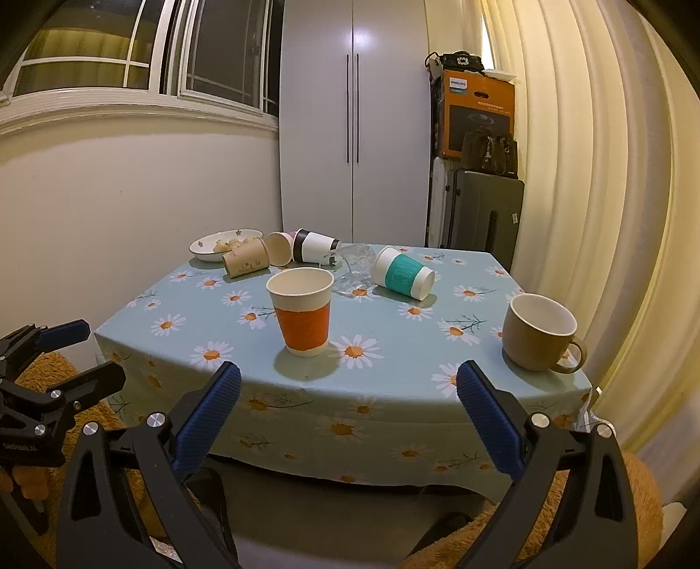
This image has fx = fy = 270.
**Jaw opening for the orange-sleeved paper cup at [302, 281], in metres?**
Close to 0.06 metres.

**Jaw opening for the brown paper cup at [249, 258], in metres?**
Close to 0.06 metres.

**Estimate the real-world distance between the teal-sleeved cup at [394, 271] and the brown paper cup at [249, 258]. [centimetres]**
Best guess: 29 centimetres.

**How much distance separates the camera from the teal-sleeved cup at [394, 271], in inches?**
The depth is 17 inches.

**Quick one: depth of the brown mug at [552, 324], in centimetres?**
28 centimetres.

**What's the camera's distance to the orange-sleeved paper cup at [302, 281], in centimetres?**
The orange-sleeved paper cup at [302, 281] sits about 32 centimetres away.

